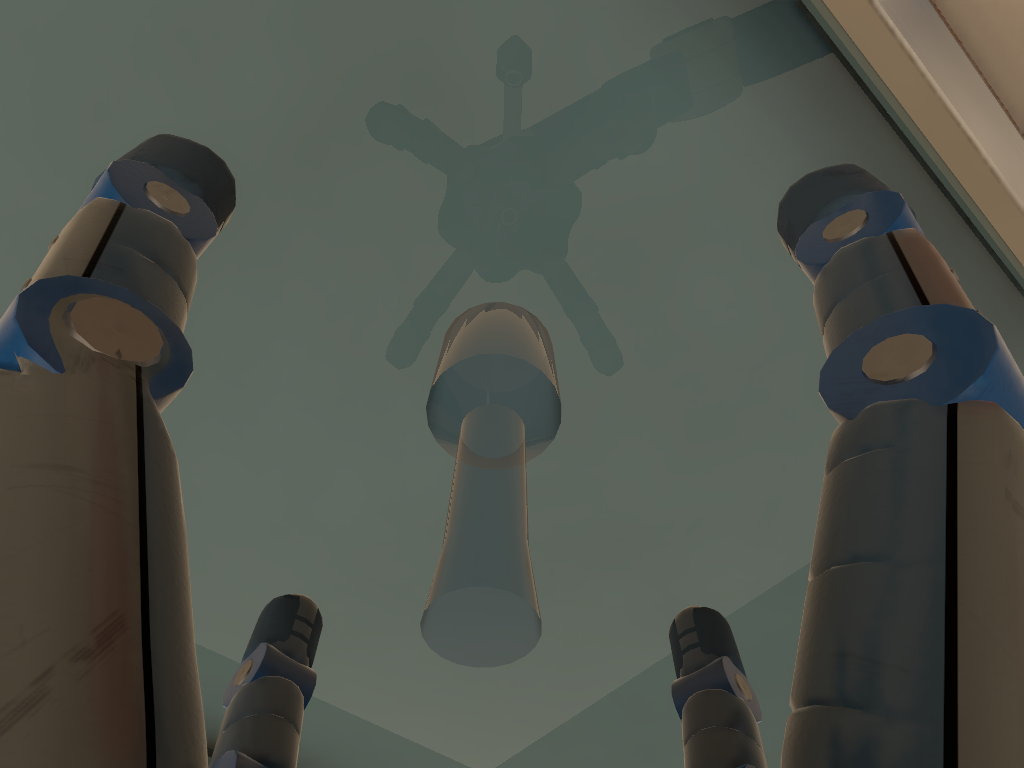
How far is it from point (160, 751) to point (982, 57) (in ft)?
0.927

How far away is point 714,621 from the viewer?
0.522 feet

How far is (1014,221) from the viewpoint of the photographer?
0.186 meters

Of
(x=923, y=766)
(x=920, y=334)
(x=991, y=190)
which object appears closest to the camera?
(x=923, y=766)

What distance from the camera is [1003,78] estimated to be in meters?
0.197

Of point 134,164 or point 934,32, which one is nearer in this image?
point 134,164

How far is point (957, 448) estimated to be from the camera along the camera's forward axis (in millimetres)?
51

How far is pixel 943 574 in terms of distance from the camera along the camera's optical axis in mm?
45

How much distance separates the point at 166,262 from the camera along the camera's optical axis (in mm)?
75

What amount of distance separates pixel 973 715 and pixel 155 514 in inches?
2.66

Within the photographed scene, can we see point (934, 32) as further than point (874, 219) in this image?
Yes

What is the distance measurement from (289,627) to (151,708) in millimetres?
123

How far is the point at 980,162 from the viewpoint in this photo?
0.173 m

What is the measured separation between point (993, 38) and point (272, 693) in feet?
0.987

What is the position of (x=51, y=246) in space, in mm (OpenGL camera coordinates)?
(-61, 18, -73)

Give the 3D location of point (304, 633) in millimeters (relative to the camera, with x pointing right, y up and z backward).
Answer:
(-58, -69, -154)

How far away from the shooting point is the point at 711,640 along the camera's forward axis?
153 millimetres

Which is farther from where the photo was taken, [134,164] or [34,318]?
[134,164]

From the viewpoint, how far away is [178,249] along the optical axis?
8.0 cm

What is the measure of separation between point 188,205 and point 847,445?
98mm

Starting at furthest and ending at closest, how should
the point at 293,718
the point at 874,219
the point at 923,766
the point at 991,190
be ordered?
the point at 991,190 → the point at 293,718 → the point at 874,219 → the point at 923,766

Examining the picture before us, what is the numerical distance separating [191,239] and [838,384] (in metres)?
0.091

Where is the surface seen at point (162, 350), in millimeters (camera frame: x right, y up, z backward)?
(-41, 4, -64)
